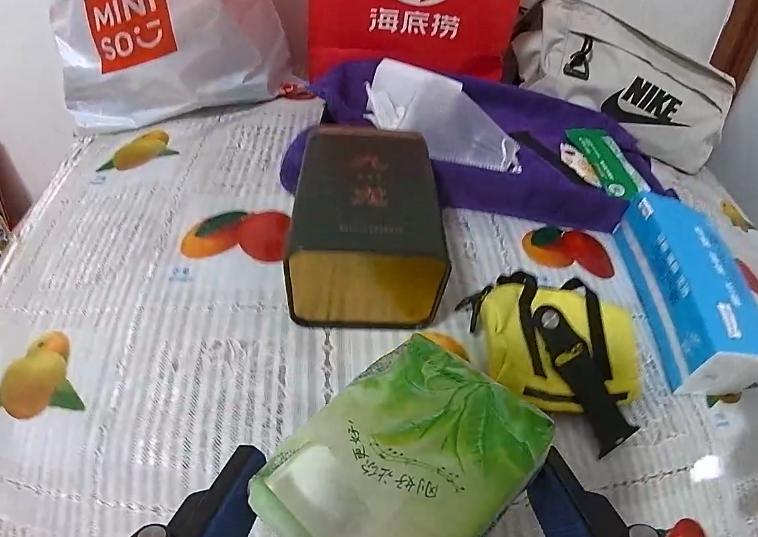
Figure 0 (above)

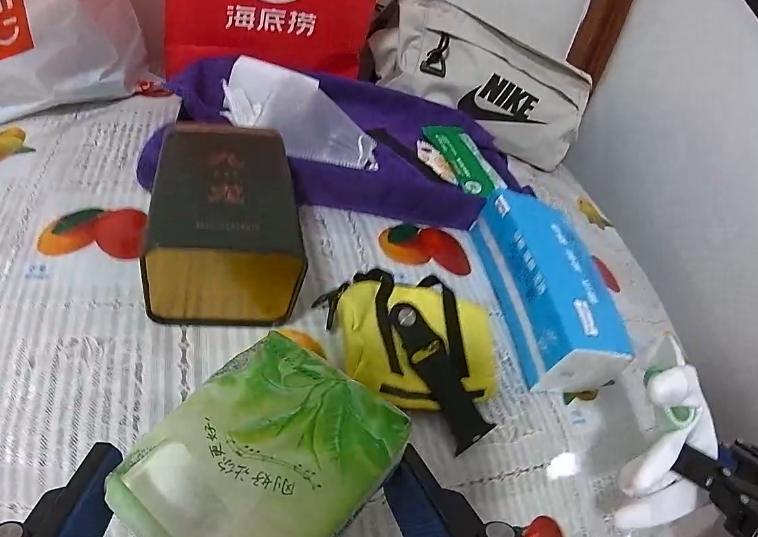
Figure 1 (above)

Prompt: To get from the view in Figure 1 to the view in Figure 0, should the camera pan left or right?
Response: left

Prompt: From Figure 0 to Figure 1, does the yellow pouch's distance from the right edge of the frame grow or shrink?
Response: grow

